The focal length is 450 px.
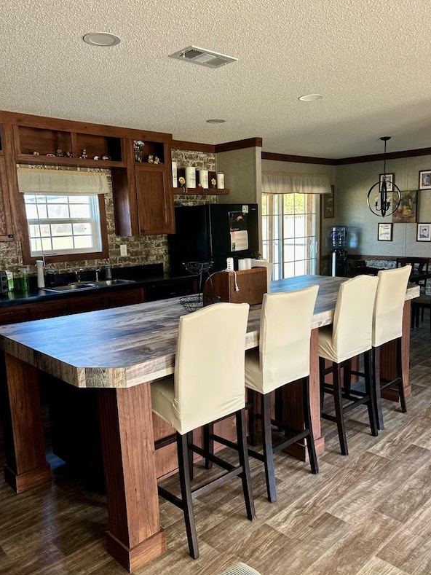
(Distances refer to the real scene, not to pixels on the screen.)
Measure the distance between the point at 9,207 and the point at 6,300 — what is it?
0.90 m

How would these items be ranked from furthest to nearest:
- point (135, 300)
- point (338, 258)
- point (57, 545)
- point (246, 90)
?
1. point (338, 258)
2. point (135, 300)
3. point (246, 90)
4. point (57, 545)

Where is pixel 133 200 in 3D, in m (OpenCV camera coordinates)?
(-0.89, -0.95, 4.85)

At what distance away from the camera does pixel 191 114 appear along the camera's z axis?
410 cm

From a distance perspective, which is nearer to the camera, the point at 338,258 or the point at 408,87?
the point at 408,87

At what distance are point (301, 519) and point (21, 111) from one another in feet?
12.3

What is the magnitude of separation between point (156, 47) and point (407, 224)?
571 cm

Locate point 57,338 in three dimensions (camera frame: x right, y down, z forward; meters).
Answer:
(-0.81, 0.26, 2.30)

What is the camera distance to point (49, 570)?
200 cm

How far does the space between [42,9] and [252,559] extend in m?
2.66

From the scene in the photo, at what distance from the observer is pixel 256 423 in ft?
10.3

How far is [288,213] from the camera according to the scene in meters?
7.19

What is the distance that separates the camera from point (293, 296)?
2322 millimetres

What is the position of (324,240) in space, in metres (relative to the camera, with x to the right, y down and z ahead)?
(1.92, -0.82, 7.84)

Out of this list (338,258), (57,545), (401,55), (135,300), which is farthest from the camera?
(338,258)

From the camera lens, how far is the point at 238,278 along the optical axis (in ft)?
8.92

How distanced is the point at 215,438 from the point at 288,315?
2.75 feet

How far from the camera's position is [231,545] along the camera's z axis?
2.11 m

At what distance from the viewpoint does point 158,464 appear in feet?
8.43

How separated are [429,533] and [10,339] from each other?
228cm

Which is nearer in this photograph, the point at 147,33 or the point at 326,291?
the point at 147,33

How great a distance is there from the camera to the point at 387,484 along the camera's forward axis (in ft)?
8.40

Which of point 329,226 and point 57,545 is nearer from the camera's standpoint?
point 57,545
